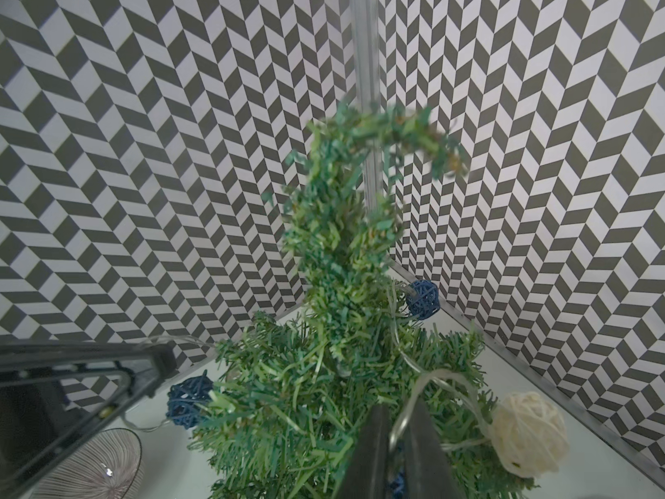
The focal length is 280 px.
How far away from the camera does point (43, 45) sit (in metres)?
0.313

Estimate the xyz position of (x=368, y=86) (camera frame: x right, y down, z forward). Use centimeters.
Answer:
(7.0, -27.9, 51.3)

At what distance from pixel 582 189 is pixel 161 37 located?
519 millimetres

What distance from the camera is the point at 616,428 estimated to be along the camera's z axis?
1.210 ft

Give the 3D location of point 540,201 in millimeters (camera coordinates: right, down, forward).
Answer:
(274, -58, 339)

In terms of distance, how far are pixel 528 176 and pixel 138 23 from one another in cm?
49.3

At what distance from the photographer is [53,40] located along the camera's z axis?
0.315 meters

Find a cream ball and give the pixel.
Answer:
(527, 431)

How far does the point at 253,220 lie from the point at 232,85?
201 mm

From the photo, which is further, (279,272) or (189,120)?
(279,272)

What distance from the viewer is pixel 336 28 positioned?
451 mm

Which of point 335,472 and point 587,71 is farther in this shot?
point 587,71

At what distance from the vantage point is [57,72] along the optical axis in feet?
1.070

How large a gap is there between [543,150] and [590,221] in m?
0.097

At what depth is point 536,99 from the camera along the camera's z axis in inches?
11.90

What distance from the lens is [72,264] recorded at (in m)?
0.410

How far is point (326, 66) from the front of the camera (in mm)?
470

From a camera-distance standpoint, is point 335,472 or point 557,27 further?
point 557,27
